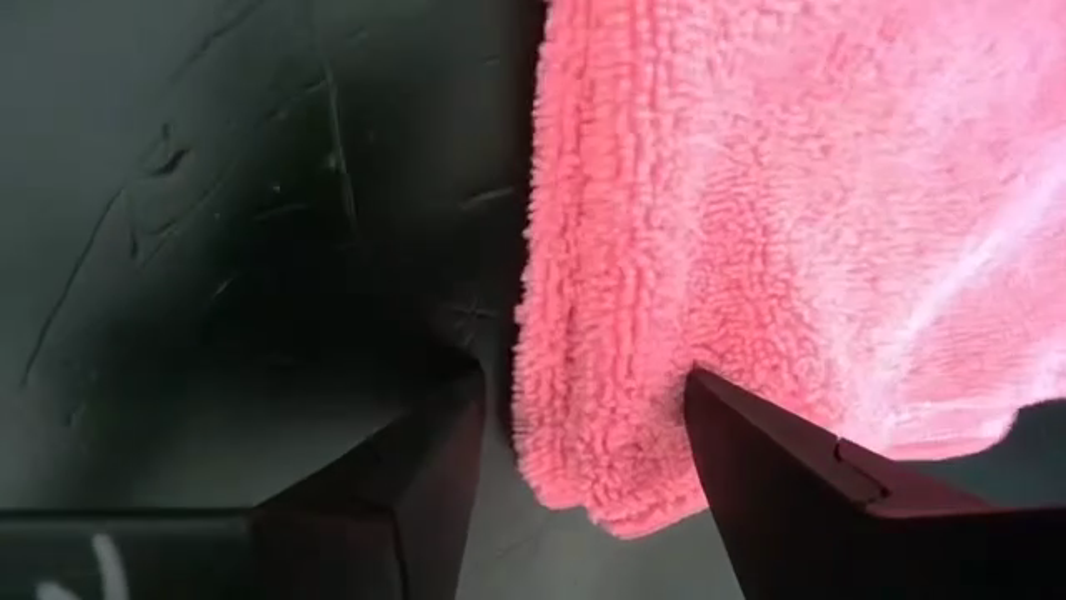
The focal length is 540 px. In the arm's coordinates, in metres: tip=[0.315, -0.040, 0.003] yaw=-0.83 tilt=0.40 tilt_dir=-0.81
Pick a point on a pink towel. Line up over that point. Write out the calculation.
Pink towel: at (797, 234)
Where the gripper would land: (587, 399)
Offset right in the picture ≈ 0.045 m
Offset up in the picture ≈ 0.030 m
Picture right, in the arm's axes = (cos(yaw), sin(yaw)) = (cos(-0.83), sin(-0.83)) = (0.675, -0.738)
Picture up, in the arm's axes = (-sin(yaw), cos(yaw)) = (0.738, 0.675)
Move = offset right * picture right + offset up * picture up = 0.045 * (0.675, -0.738) + 0.030 * (0.738, 0.675) = (0.053, -0.013) m
Goal = tip + move = (0.315, -0.040) + (0.053, -0.013) = (0.368, -0.053) m
Distance to move = sqrt(0.053^2 + (-0.013)^2) = 0.055 m
Lined up to begin with (within 0.02 m)? 0.055 >= 0.02, so no
